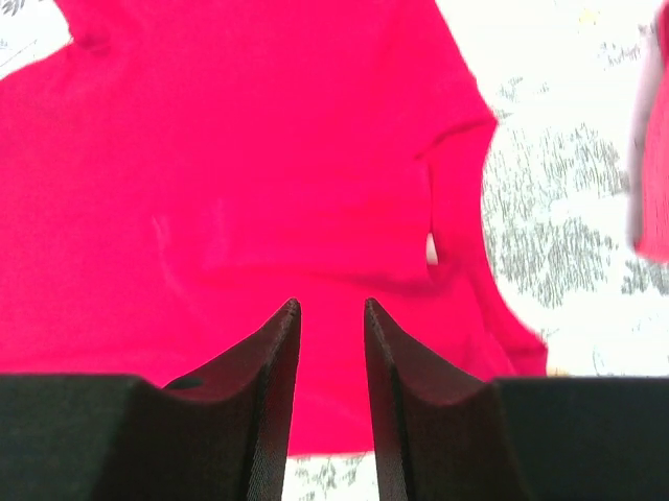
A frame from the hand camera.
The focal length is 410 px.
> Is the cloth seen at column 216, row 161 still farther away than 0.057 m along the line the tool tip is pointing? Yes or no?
yes
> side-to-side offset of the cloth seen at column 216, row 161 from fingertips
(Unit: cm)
left by 8 cm
